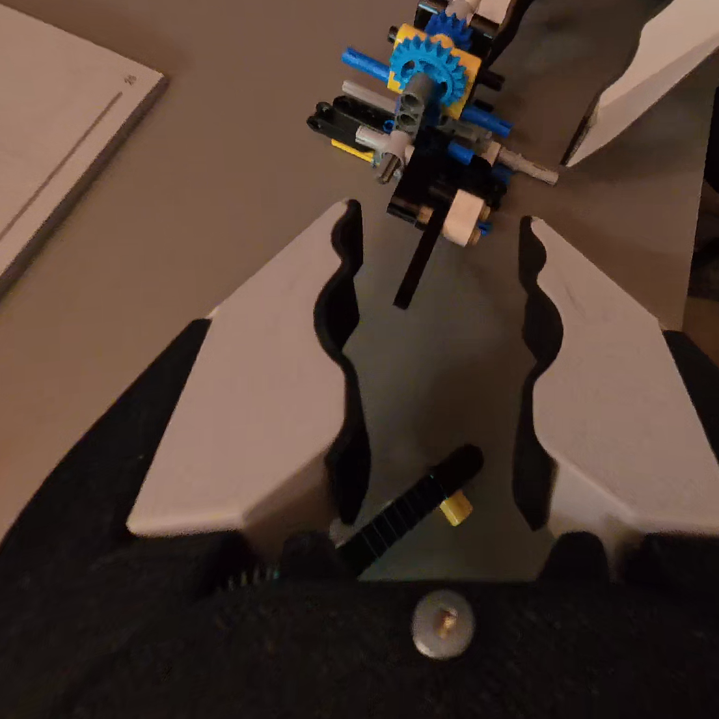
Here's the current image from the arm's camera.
Do you think the lego assembly at (425, 115) or the surface at (49, 418) is closer to the camera?
=> lego assembly at (425, 115)
Do you think the surface at (447, 530) or the surface at (458, 54) is closer to the camera?
=> surface at (458, 54)
Do you think the surface at (182, 45) or the surface at (298, 305) is closer to the camera?
=> surface at (298, 305)
Do you think the surface at (710, 549) or the surface at (333, 361) is closer to the camera?
=> surface at (710, 549)
How far from the lego assembly at (425, 115) is the surface at (710, 549)? Measure in cm. A rough figure will do. Leave out the unit.
=> 12
Estimate how far the surface at (458, 54) lies from the surface at (333, 361) in the physical scene. Measure in cm. A rough figure will do. Leave out the unit.
=> 10
The surface at (49, 418) from the surface at (182, 45), distance? Measure in cm. A rough figure will do. Leave out the unit.
=> 13
